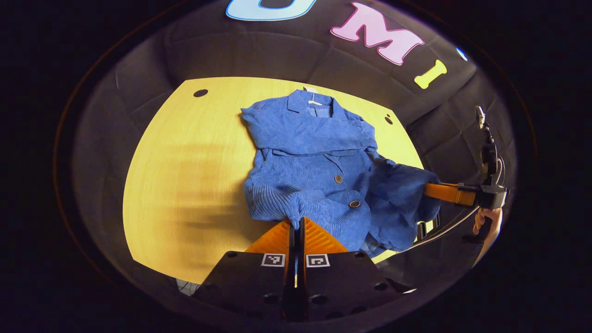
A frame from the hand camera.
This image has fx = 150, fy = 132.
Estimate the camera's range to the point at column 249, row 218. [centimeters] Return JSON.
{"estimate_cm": 26.3}

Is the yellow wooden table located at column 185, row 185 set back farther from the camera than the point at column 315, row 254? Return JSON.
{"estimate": true}

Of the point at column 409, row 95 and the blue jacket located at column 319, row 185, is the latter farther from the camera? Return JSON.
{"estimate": false}

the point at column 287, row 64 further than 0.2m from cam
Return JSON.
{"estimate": true}

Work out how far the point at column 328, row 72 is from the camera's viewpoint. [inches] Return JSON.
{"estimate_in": 18.9}

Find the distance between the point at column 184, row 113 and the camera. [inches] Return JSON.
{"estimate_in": 13.7}

